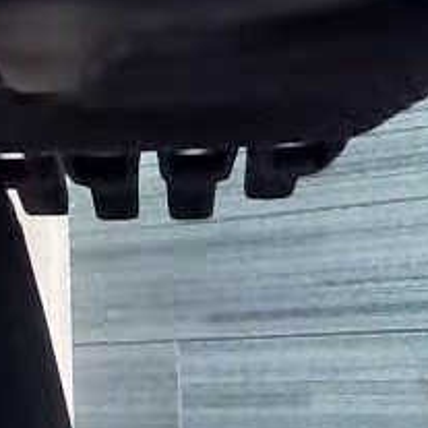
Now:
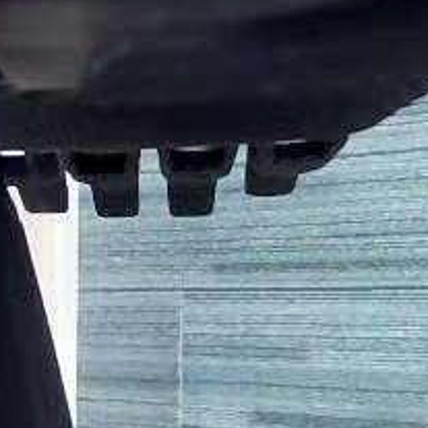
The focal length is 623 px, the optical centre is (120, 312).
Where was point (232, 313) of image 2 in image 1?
[230, 362]
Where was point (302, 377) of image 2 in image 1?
[305, 422]
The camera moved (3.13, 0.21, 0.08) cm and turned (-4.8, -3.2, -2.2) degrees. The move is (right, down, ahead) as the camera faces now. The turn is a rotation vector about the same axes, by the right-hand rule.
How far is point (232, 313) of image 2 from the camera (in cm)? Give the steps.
Match in image 1: (230, 362)
Lens distortion: small
Corrected for the turn = (230, 362) rotated by (4.8, 3.2, 2.2) degrees = (265, 315)
Disparity in x = 265 − 232 = 33 px
Pixels from centre = 265 − 120 = 145 px
Depth = (focal length × move right − pixels from centre × move ahead) ÷ disparity = (623 × 3.13 − 145 × 0.08) ÷ 33 = (1949.99 − 11.6) ÷ 33 = 1938.39 ÷ 33 = 58.7 cm
